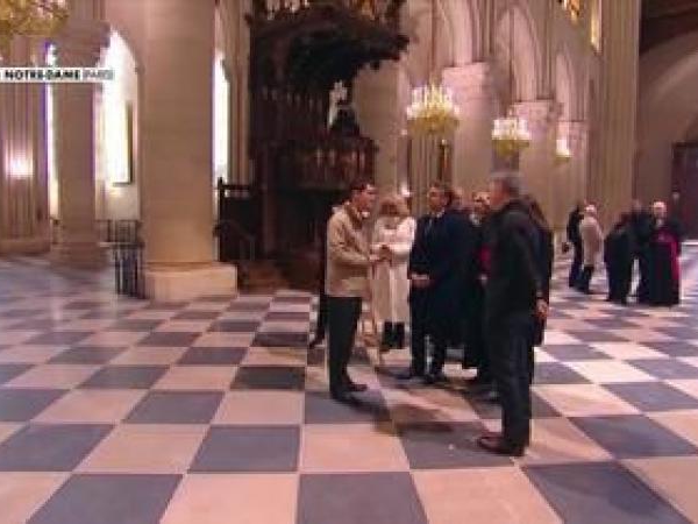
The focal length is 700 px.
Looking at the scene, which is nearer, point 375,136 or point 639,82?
point 375,136

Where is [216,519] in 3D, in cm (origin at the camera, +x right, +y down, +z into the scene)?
(-62, 121, 331)

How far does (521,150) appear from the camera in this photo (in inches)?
838

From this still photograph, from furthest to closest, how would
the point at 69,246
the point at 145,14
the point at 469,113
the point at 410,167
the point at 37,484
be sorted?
the point at 410,167 → the point at 469,113 → the point at 69,246 → the point at 145,14 → the point at 37,484

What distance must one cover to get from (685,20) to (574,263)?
24468 mm

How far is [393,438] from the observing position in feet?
14.7

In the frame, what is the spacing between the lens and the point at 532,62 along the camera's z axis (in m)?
21.4

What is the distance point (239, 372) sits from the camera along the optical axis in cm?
603

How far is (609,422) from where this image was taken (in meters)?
4.87

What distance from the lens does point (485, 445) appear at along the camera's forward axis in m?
4.29

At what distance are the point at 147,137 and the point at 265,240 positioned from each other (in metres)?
3.48

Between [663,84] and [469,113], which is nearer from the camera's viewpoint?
[469,113]

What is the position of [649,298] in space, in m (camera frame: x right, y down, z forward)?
(4.67, 0.57, 10.88)

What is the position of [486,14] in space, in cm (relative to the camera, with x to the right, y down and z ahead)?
(342, -614, 1742)

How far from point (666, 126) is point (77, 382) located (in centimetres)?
3498

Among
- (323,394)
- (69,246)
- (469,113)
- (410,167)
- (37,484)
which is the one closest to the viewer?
(37,484)

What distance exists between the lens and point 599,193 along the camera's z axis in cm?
2659

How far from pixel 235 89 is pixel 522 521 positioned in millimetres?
11132

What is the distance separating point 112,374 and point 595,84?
25747 millimetres

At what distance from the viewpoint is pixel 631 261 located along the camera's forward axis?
36.2 feet

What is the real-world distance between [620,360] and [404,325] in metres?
2.13

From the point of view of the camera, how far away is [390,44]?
1195 centimetres

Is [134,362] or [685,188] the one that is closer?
[134,362]
